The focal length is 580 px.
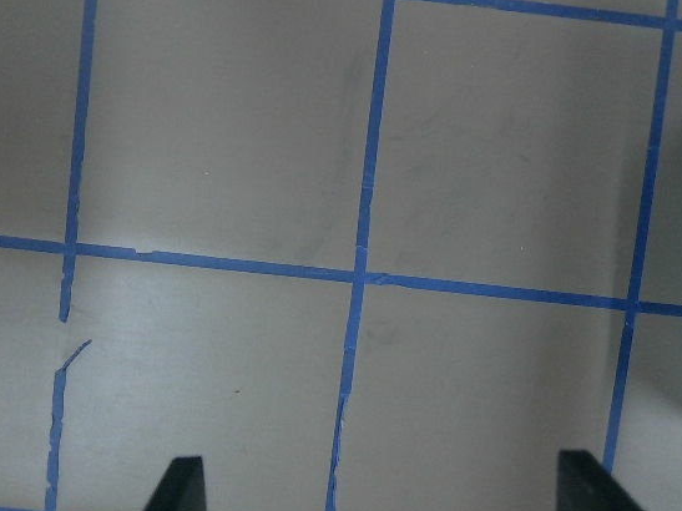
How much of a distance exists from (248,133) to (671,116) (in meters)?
0.359

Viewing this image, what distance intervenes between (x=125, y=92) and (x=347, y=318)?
266mm

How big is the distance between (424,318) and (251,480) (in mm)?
209

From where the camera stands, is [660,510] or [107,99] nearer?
[107,99]

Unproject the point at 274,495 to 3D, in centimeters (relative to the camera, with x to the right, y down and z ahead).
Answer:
(-5.8, 21.2, 51.1)

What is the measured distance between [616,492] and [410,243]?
38.1 cm

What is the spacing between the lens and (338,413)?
0.507 m

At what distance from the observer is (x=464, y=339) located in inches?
19.90

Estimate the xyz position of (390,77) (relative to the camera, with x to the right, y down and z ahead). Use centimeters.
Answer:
(4.2, -14.9, 48.7)

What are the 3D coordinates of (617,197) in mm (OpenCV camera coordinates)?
(237, -50, 500)

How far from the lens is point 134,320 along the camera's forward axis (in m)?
0.497

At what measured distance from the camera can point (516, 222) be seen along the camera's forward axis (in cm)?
49.9

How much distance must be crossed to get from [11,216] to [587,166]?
19.32 inches

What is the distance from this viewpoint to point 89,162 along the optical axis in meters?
0.485

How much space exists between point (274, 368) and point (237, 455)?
0.278ft

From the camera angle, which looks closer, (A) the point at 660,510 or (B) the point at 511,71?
(B) the point at 511,71

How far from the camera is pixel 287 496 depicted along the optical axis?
1.680ft

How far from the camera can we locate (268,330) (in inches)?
19.70

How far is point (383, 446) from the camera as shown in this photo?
0.511 meters

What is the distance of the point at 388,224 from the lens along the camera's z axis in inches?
19.54
